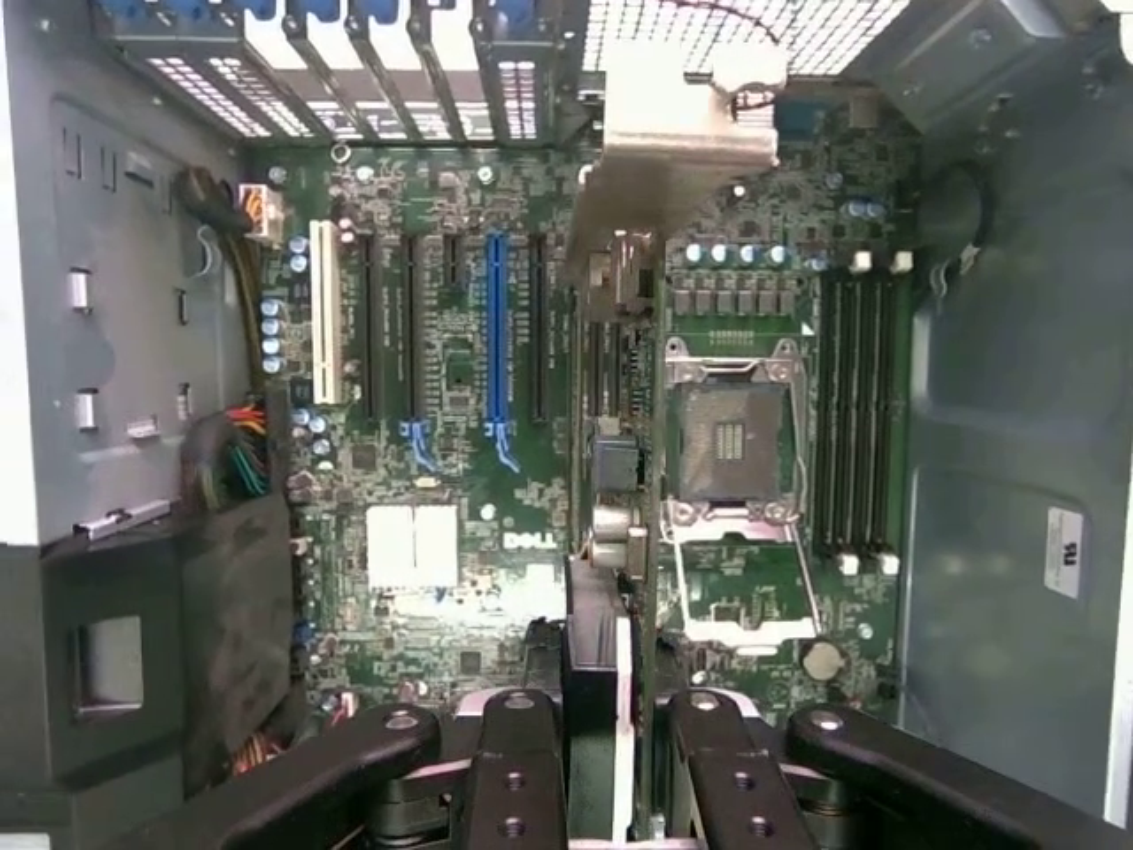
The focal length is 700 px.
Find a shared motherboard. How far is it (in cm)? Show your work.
Location: (478, 441)
Opposite edges: (293, 422), (903, 408)
Size in pixels = √((903 − 293)² + (422 − 408)²) = 610 px
Actual size ≈ 30.3 cm
Depth = focal length × actual size / size in pixels = 700 × 30.3 / 610 = 34.8 cm
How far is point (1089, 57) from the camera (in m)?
0.212
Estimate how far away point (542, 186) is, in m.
0.338
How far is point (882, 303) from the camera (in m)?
0.343
